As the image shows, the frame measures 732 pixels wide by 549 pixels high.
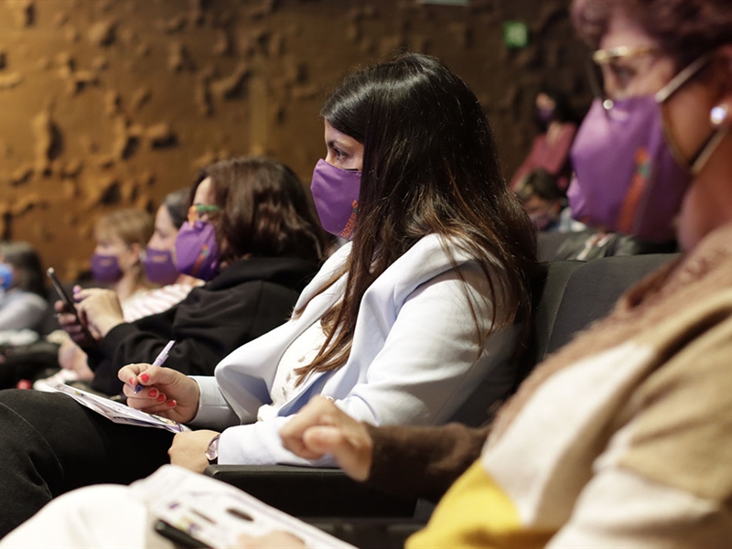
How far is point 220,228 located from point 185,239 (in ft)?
0.63

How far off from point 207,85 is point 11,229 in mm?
1637

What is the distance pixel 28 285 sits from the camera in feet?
16.5

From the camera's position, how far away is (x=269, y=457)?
1560 mm

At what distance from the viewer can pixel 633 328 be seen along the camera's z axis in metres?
0.84

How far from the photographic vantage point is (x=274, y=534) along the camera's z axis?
981 mm

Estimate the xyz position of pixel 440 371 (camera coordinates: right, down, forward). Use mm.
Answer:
(121, 158, 1505)

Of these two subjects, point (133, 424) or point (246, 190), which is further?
point (246, 190)

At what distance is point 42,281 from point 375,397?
4.05m

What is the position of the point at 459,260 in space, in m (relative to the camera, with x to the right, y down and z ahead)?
(0.16, -0.02, 1.57)

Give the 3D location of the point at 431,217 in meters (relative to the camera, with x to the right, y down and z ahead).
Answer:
(0.12, -0.10, 1.65)

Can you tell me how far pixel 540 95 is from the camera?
21.9 feet

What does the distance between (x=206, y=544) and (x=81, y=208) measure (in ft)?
18.3

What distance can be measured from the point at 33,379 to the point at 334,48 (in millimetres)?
3806

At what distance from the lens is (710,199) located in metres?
0.86

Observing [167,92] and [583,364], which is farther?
[167,92]

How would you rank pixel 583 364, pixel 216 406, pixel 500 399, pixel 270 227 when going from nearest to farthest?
pixel 583 364, pixel 500 399, pixel 216 406, pixel 270 227

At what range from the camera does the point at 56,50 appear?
6.11 m

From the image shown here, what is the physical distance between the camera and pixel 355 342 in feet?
5.43

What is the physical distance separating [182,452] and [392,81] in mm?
787

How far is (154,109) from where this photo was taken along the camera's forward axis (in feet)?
20.8

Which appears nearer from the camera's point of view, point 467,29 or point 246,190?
point 246,190

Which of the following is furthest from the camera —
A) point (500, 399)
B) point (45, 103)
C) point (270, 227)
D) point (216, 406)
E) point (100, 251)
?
point (45, 103)
